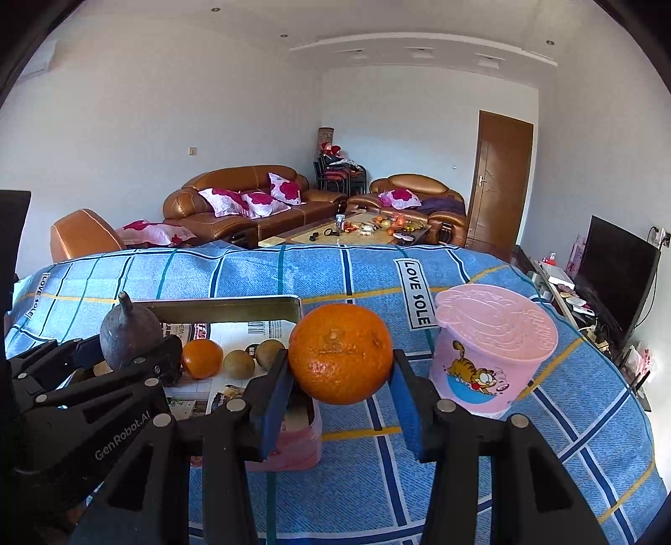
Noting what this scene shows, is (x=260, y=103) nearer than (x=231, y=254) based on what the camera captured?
No

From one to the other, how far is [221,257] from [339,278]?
154 millimetres

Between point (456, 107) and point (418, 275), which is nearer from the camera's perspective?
point (418, 275)

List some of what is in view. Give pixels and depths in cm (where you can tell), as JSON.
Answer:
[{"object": "orange", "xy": [341, 354], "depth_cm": 9.6}, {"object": "blue checked cloth", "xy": [531, 478]}, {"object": "upright pink lidded cup", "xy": [491, 356], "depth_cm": 13.3}]

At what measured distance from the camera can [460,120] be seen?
9.816ft

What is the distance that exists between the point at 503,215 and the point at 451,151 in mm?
1284

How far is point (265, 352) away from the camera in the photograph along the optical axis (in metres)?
0.21

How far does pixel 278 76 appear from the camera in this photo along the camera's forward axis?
2623 mm

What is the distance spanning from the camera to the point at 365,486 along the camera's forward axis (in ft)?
0.42

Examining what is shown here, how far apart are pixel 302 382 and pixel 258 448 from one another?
0.04 m

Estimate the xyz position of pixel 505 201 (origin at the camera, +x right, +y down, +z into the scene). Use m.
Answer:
(2.602, -1.351, 3.219)

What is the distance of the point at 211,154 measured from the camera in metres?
2.31

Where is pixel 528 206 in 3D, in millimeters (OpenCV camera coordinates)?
(2964, -1271, 3059)

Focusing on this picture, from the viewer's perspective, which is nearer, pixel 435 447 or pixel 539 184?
pixel 435 447

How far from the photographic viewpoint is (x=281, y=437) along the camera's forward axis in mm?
117

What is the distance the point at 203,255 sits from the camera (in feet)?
1.02

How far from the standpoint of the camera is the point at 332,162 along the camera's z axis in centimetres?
358.0

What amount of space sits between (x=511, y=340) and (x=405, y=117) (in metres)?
4.29
